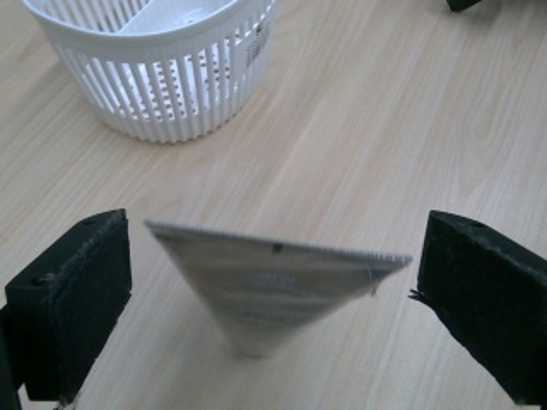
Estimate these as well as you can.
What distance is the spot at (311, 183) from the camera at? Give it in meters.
0.257 m.
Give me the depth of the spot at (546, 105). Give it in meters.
0.300 m.
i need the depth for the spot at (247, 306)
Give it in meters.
0.116 m.
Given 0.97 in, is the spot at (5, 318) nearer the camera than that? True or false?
False.
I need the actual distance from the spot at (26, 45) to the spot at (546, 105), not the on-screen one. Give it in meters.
0.418 m.
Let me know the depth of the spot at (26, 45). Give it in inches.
11.5 in.
